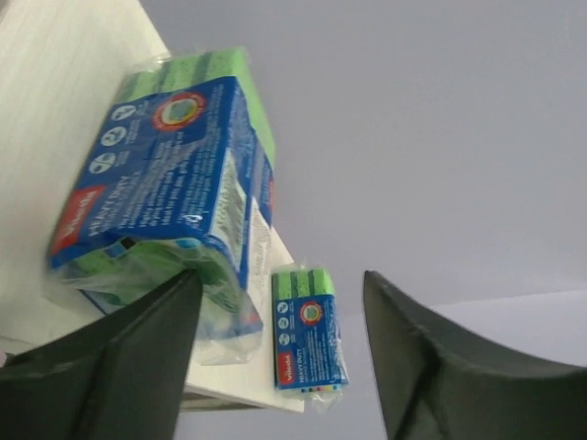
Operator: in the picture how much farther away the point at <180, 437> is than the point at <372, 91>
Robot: Approximately 410 millimeters.
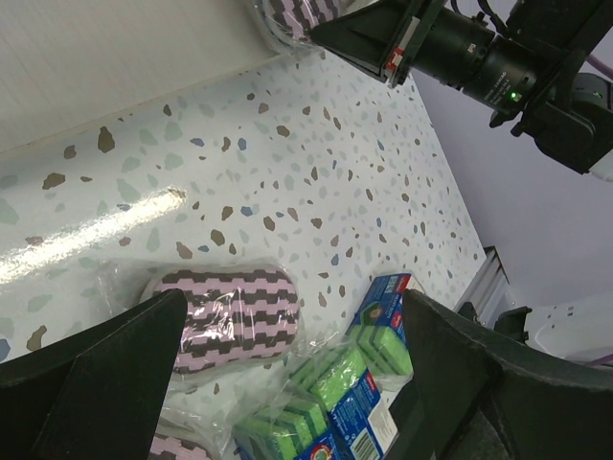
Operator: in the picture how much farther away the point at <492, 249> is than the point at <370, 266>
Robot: Approximately 291 millimeters.
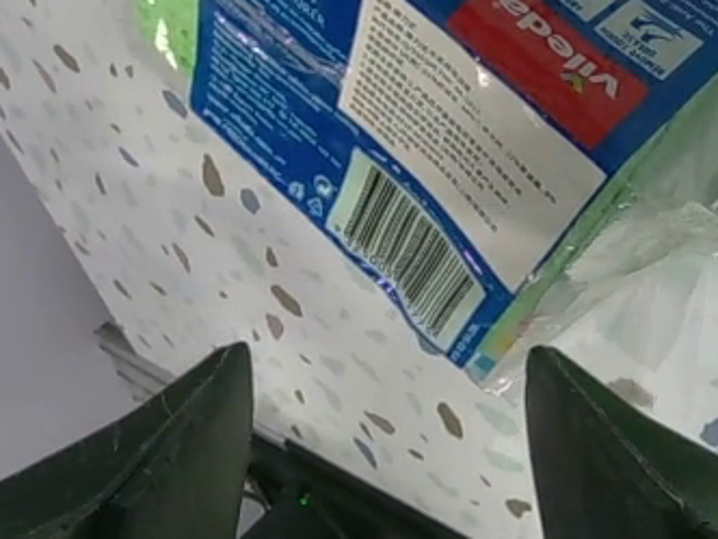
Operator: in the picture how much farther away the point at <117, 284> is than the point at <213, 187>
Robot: Approximately 211 millimeters.
